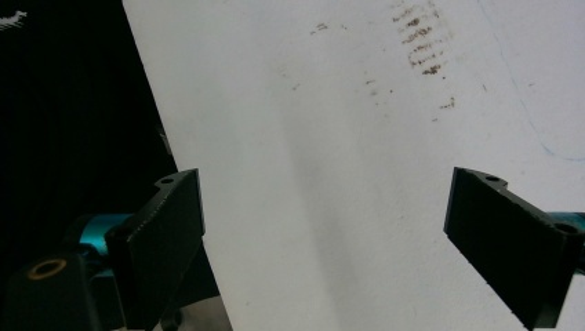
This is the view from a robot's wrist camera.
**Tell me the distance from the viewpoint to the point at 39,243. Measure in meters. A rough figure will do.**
0.31 meters

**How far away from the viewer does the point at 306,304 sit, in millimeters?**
255 millimeters

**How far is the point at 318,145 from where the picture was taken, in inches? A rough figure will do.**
10 inches

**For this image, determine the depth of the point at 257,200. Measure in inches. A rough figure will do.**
10 inches

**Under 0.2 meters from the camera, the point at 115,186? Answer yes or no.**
no

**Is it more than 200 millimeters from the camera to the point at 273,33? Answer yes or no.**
yes

